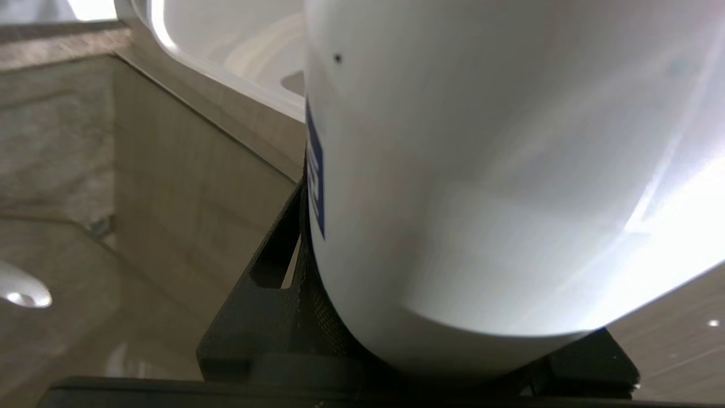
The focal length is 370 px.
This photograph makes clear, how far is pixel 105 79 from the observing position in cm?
72.2

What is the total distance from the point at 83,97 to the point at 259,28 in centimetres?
68.4

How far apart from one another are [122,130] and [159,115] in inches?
5.45

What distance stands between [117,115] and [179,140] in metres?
0.16

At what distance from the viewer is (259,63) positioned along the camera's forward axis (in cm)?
25.3

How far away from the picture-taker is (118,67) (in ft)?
2.33

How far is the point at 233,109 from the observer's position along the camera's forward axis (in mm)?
670

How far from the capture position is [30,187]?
76.3cm

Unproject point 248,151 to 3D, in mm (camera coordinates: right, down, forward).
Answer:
(-224, -103, 708)

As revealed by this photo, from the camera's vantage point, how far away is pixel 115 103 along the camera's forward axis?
2.526 feet

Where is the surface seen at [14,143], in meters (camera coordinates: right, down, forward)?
(-0.643, -0.110, 0.663)

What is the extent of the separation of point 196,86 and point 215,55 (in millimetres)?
470

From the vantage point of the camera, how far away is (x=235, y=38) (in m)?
0.25

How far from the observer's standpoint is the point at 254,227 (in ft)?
2.74

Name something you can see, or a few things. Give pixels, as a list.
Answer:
- white bottle (481, 187)
